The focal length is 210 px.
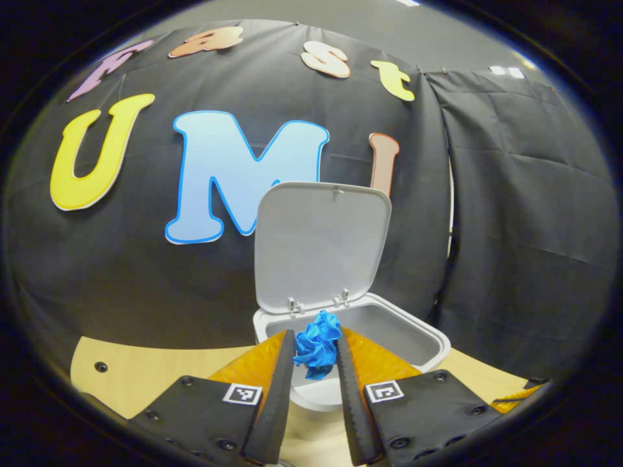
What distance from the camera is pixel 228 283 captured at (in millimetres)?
445

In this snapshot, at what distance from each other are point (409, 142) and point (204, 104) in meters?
0.694

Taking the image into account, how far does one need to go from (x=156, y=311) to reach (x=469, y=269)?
0.982 meters

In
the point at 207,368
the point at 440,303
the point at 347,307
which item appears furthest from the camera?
the point at 440,303

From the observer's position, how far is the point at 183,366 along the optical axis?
34.9cm

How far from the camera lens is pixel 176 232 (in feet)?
1.247

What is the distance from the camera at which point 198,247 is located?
40.6cm

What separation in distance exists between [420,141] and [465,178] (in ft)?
0.789

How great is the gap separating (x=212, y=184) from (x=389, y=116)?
2.105ft

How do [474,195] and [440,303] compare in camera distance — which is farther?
[440,303]

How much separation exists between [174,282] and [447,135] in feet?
3.671

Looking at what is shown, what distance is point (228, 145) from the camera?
1.310 feet

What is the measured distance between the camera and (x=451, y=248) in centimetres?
67.4

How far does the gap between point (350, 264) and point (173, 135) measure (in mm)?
482

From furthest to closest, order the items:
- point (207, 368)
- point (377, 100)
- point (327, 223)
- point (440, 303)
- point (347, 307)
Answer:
1. point (440, 303)
2. point (377, 100)
3. point (207, 368)
4. point (347, 307)
5. point (327, 223)

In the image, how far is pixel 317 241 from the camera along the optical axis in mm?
275

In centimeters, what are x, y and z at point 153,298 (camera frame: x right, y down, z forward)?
(-37.9, 17.3, 36.7)

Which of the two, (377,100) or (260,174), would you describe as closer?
(260,174)

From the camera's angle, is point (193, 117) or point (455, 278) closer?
point (193, 117)

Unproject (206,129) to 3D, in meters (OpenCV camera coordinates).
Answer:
(-0.236, -0.269, 0.369)

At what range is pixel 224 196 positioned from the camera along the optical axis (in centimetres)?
41.4

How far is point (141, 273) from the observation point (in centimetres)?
35.0

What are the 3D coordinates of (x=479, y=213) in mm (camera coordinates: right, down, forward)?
(594, -89, 557)
